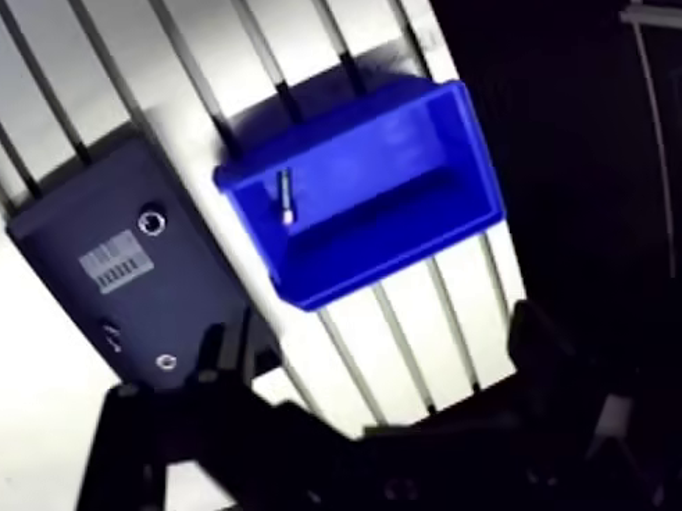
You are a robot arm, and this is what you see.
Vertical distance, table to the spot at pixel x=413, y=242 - 0.061 m
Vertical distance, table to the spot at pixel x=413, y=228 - 0.045 m
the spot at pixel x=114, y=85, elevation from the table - 0.000 m
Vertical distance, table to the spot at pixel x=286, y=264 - 0.022 m
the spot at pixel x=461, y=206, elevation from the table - 0.049 m
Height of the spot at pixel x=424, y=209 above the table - 0.032 m
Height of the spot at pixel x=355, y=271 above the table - 0.061 m
